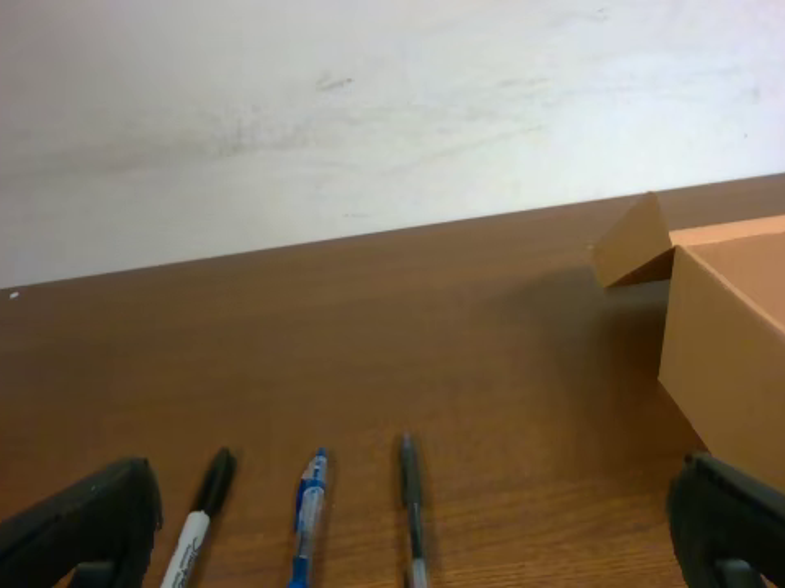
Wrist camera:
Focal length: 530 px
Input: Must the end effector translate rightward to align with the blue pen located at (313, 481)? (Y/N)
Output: N
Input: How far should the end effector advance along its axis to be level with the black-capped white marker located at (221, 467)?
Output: 17.2 cm
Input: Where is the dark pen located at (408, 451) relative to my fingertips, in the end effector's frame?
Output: left by 0.8 cm, down by 15.0 cm, forward by 17.2 cm
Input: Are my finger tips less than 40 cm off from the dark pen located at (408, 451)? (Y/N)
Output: Y
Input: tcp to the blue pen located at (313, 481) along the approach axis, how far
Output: 15.5 cm
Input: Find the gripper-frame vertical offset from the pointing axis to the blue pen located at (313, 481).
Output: down by 15.7 cm
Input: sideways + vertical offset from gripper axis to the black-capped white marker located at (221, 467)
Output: left by 12.1 cm, down by 16.4 cm
